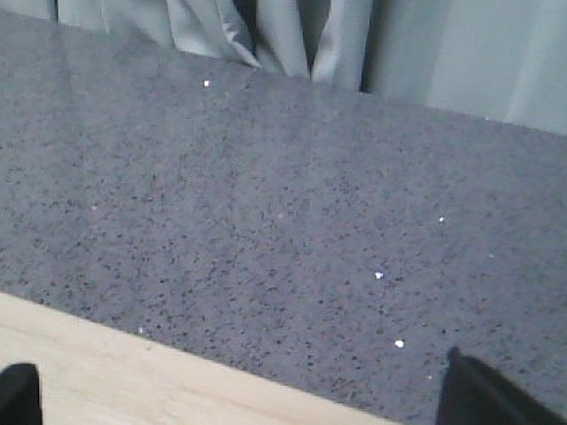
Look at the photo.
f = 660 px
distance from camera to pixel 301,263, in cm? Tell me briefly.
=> About 35.1 centimeters.
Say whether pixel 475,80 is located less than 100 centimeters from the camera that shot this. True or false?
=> true
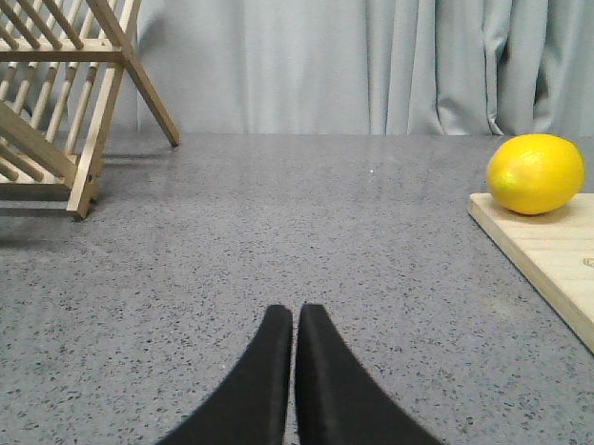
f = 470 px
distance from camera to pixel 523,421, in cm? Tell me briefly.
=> About 21.6 centimeters.
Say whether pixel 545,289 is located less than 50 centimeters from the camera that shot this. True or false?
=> true
